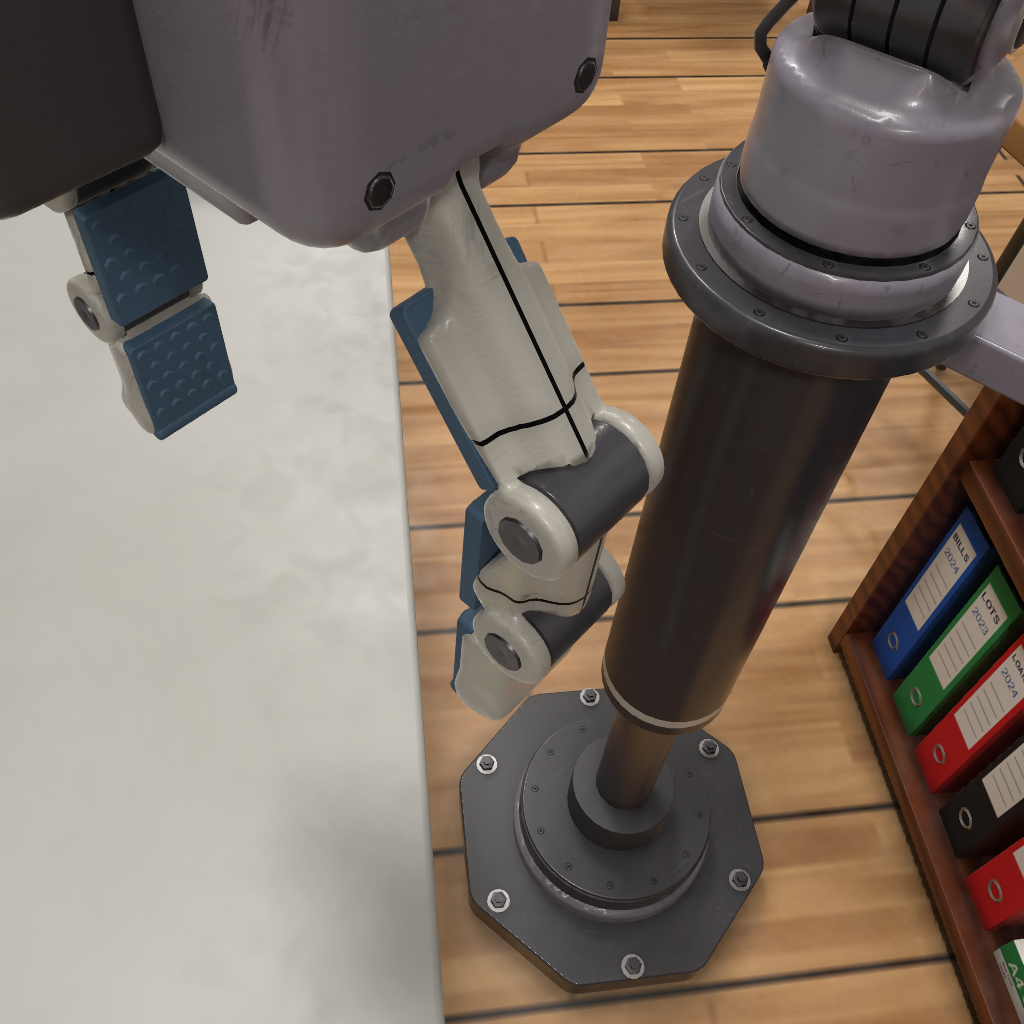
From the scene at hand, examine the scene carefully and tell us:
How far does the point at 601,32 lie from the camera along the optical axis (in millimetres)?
114

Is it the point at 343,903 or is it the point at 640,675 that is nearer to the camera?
the point at 343,903

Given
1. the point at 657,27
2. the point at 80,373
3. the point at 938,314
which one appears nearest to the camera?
the point at 938,314

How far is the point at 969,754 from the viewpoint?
3.669ft

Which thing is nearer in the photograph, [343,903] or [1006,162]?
[343,903]

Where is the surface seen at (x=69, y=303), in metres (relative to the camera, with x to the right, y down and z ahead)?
(-0.281, -0.132, 0.614)

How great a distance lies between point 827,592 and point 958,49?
1.163 metres

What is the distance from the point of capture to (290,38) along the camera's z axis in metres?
0.084

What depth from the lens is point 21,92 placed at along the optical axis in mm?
89

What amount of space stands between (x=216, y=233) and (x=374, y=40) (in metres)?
0.625

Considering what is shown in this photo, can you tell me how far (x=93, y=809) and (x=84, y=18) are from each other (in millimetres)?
401

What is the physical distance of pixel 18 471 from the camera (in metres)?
0.531

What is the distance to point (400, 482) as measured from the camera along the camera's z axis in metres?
0.541

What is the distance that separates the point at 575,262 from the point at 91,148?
1860 mm

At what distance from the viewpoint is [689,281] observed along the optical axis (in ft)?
1.566

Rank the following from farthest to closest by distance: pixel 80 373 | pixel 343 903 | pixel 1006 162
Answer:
1. pixel 1006 162
2. pixel 80 373
3. pixel 343 903

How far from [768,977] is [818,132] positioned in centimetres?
101.4

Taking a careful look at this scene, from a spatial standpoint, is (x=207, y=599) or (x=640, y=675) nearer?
(x=207, y=599)

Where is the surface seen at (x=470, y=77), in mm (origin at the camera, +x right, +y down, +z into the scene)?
(-4, -45, 100)

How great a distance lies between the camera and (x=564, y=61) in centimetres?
11.1

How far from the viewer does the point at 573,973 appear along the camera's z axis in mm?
1072

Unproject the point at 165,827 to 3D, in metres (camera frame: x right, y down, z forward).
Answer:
(-0.150, 0.136, 0.418)

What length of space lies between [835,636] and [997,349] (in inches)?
37.45
